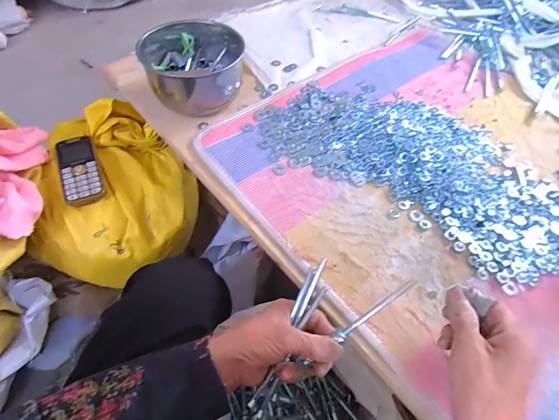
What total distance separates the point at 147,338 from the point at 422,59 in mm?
724

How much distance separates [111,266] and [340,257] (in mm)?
348

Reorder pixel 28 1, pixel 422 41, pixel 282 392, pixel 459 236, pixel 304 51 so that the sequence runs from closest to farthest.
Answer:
1. pixel 459 236
2. pixel 282 392
3. pixel 304 51
4. pixel 422 41
5. pixel 28 1

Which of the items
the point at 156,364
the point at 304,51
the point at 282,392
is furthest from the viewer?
the point at 304,51

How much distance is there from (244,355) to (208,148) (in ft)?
0.98

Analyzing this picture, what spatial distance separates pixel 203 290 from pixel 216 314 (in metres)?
0.03

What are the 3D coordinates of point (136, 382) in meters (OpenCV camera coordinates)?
(-0.138, 0.165, 0.329)

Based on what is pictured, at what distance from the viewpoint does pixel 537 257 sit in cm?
43.6

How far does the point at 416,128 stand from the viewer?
1.704 feet

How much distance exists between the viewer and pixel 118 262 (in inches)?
20.09

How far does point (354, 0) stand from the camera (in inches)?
33.32

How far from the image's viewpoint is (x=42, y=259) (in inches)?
20.88

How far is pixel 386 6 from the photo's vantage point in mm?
842

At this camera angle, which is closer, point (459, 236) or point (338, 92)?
point (459, 236)

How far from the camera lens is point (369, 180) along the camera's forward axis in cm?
49.4

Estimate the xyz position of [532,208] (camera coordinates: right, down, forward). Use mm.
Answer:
(357, -3, 475)

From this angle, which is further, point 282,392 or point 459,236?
point 282,392

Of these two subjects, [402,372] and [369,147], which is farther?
[369,147]

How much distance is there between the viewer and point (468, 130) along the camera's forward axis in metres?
0.56

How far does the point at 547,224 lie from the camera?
46.3 cm

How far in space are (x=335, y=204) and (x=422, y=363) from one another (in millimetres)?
211

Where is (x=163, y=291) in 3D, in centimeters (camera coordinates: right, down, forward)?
(-13.4, 9.4, 39.2)

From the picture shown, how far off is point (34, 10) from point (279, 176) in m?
1.56
